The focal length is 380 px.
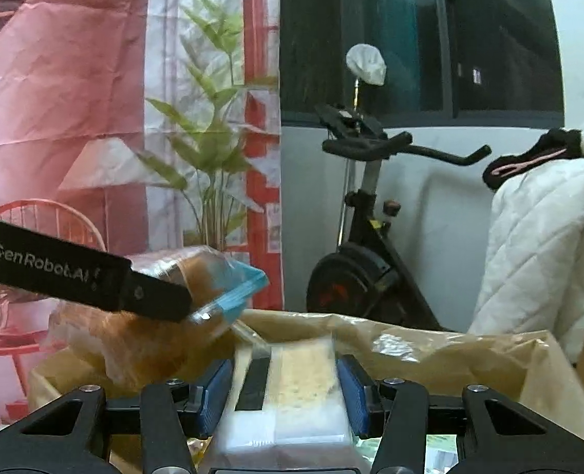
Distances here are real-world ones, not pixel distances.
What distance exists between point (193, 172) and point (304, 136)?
68.0cm

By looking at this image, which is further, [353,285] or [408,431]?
[353,285]

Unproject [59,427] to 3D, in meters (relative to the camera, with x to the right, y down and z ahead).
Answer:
(-0.053, 0.042, 0.068)

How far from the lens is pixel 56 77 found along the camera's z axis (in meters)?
0.744

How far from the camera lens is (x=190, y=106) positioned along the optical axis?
94.2 centimetres

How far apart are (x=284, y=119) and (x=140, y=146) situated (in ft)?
2.542

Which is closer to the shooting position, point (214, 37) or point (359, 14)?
point (214, 37)

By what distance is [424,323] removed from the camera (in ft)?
3.419

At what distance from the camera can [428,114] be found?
1422mm

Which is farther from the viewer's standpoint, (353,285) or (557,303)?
(353,285)

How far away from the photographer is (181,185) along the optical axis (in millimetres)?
967

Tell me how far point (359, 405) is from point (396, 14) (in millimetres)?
1838

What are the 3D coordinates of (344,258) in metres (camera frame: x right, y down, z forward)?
(0.175, 0.070, 1.275)

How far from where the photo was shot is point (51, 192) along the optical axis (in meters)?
0.789

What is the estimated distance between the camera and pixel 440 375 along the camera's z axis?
0.255 metres

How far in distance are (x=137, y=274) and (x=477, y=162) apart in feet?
3.949

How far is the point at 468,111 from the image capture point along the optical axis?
1.282m
